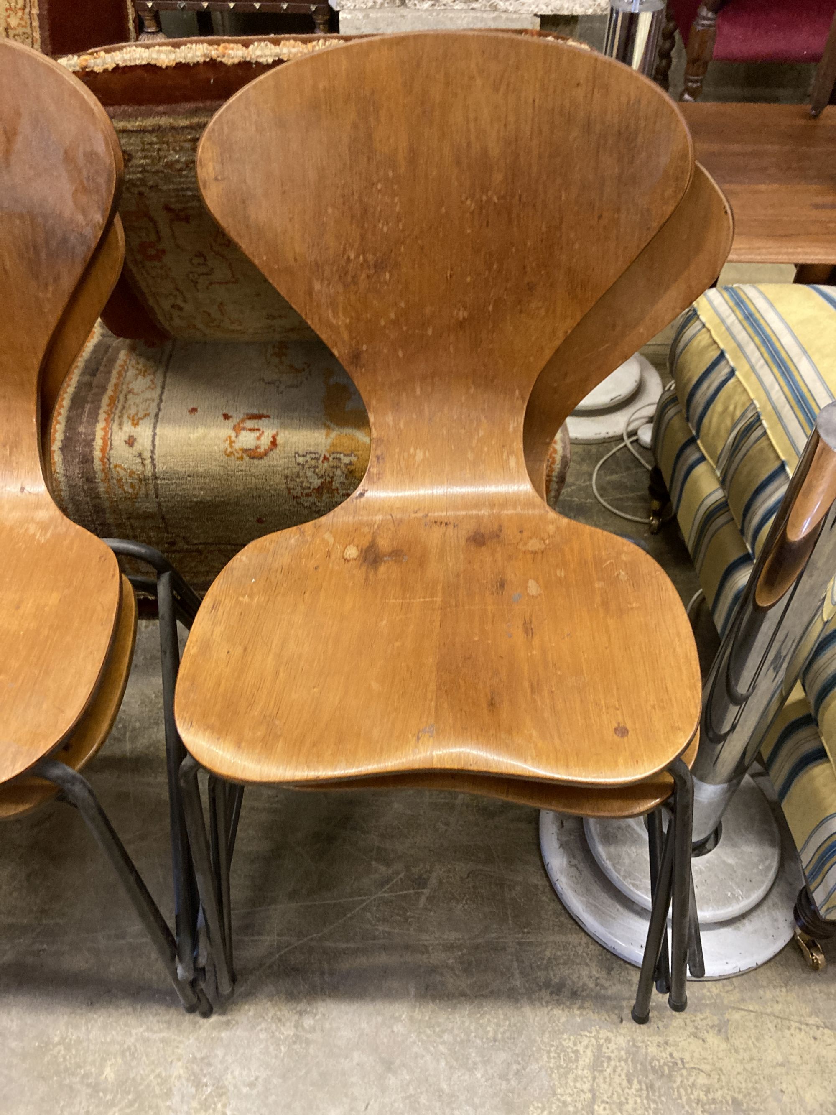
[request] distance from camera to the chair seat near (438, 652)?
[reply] roughly 788 mm
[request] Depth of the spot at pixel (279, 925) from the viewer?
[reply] roughly 1019 mm
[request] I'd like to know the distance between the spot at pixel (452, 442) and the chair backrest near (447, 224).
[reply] roughly 183 mm
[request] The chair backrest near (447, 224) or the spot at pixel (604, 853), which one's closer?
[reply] the chair backrest near (447, 224)
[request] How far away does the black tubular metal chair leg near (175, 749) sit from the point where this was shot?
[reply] roughly 894 mm
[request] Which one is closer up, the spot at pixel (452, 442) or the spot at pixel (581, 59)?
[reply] the spot at pixel (581, 59)
